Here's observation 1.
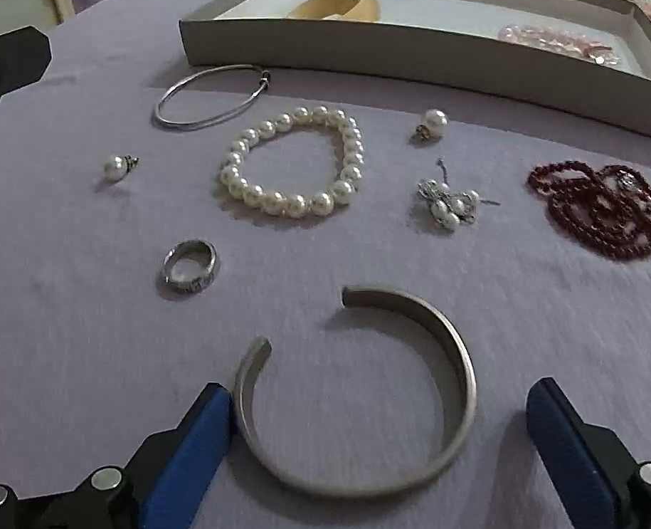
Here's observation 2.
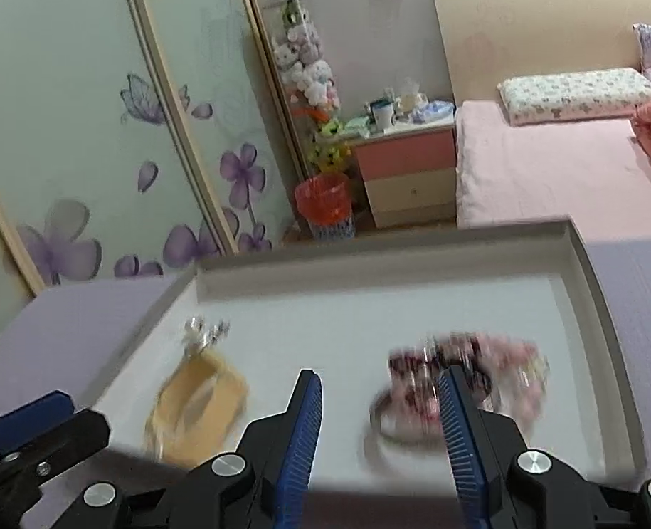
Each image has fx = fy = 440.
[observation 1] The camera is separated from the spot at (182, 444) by 0.087 m.
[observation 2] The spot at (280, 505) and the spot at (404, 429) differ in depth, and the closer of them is the spot at (280, 505).
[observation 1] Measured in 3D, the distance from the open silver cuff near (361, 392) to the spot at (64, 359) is 0.109 m.
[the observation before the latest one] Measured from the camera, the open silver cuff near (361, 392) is 0.122 m away.
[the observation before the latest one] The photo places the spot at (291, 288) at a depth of 0.148 m.
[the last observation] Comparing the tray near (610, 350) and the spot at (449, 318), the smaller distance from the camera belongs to the tray near (610, 350).
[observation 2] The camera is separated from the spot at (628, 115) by 1.301 m.
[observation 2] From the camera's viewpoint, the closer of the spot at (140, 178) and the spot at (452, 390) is the spot at (452, 390).
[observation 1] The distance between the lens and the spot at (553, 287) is 0.135 m.
